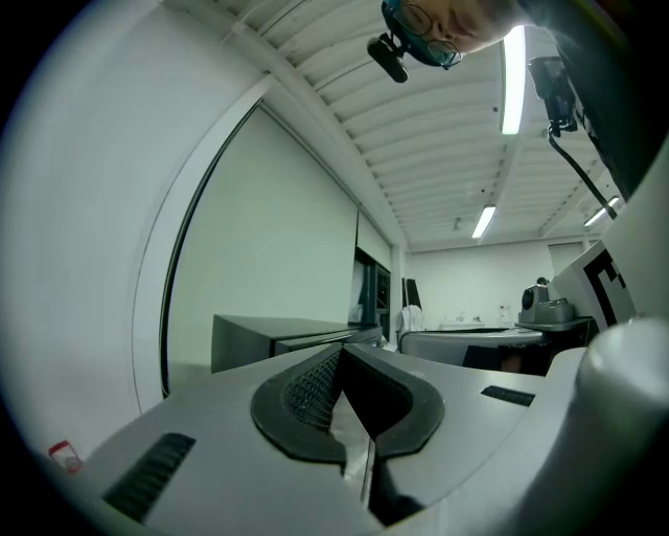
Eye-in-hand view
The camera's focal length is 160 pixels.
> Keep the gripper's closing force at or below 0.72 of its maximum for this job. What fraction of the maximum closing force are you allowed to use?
I may use up to 0.72 of the maximum closing force.
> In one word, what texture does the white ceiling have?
Ribbed
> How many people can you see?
Just one
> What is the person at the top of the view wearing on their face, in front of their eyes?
Round glasses
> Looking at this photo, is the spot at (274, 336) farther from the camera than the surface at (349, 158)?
No
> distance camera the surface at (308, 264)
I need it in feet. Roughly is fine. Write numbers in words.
Four feet
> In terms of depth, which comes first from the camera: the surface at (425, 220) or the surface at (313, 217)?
The surface at (313, 217)
